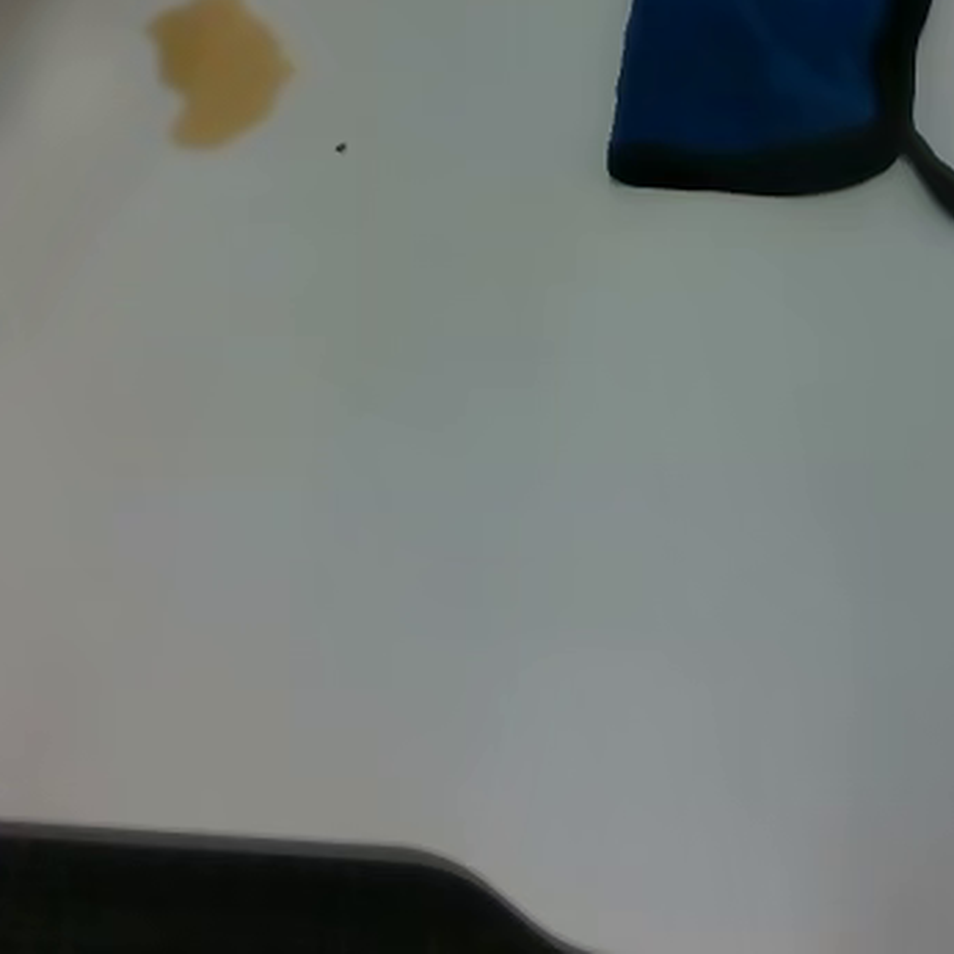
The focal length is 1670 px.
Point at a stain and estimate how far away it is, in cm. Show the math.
Position in the image: (221, 59)
Opposite edges: (175, 89), (274, 36)
Size in the image = sqrt((274 - 175)^2 + (89 - 36)^2) = 112 px
True size: about 4.1 cm
Distance = focal length * true size / size in the image = 1670 * 4.1 / 112 = 61.1 cm
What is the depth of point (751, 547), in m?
0.506
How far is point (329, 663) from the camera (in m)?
0.492
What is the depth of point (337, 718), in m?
0.483
